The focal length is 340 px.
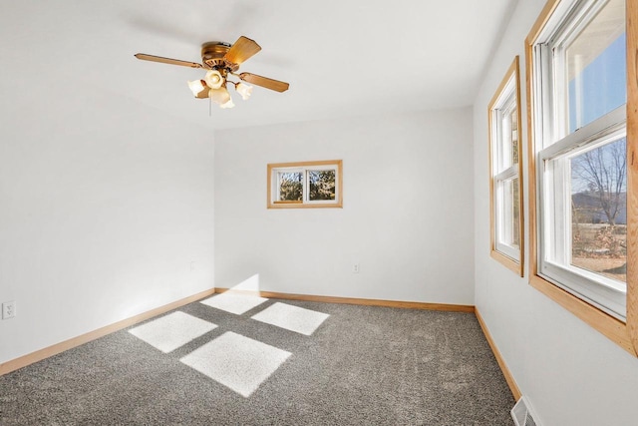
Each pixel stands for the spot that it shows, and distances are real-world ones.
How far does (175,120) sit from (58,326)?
2.41 metres

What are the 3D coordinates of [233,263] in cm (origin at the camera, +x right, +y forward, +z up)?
(-115, 460, -69)

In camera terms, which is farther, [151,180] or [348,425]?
[151,180]

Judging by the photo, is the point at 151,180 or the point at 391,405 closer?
the point at 391,405

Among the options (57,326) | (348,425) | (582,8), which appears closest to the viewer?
(582,8)

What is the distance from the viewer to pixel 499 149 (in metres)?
2.72

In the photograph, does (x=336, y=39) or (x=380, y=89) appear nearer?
(x=336, y=39)

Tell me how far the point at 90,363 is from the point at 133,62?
7.48 ft

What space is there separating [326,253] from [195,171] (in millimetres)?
1963

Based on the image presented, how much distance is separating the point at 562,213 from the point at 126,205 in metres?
3.52

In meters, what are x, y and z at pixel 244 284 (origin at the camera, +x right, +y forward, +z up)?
(-0.99, 4.55, -0.96)

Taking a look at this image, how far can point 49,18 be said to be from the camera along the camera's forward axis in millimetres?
2023

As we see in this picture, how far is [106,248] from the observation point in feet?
10.4

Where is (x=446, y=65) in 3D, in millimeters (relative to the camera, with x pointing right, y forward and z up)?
(1011, 2713, 1173)

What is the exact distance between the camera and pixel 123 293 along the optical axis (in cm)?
333

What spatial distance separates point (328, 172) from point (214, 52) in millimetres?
2266

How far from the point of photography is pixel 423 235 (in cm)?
389

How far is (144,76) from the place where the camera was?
2.87 metres

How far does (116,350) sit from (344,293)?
2399 millimetres

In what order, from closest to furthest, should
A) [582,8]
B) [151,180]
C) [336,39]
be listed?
[582,8]
[336,39]
[151,180]

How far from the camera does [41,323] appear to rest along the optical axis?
2.65m

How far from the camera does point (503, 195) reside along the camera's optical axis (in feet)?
8.78

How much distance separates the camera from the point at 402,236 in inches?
156
